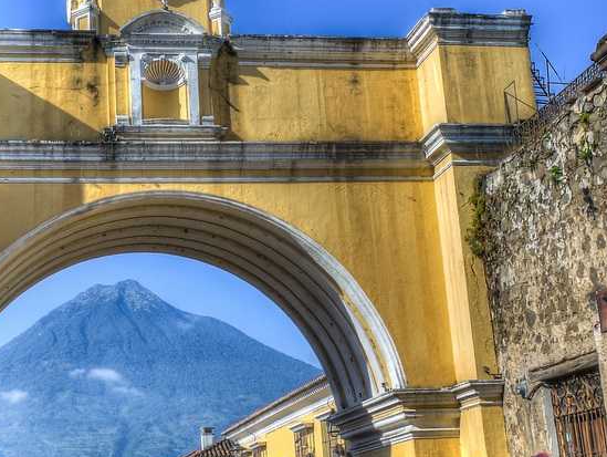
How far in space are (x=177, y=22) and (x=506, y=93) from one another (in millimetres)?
5024

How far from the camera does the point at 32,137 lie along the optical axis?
51.2 ft

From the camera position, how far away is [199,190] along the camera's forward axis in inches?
624

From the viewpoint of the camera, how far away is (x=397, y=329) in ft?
52.1

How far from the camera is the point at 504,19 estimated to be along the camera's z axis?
16588 mm

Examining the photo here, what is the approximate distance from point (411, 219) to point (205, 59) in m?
3.87

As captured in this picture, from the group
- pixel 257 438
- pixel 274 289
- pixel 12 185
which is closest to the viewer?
pixel 12 185

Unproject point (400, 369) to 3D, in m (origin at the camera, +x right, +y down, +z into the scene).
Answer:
(1.37, 1.97, 15.59)

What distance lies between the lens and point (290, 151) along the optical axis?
633 inches

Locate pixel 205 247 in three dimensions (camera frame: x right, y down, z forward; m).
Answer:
(-1.61, 0.31, 18.07)

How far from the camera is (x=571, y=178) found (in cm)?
1292

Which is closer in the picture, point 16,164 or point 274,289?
point 16,164

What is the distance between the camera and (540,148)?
13.9 metres

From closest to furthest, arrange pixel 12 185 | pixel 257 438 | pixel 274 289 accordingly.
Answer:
pixel 12 185, pixel 274 289, pixel 257 438

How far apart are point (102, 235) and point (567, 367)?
7.64 m

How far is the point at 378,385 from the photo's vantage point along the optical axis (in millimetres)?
16092

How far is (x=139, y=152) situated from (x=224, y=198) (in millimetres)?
1385

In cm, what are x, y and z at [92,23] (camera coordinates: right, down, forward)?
(-311, -301, 1617)

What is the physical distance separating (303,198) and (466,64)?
3.13 m

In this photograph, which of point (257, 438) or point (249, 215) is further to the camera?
point (257, 438)

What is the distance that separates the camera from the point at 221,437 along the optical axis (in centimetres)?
3822

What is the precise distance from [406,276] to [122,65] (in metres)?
5.15

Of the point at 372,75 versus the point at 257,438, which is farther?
the point at 257,438
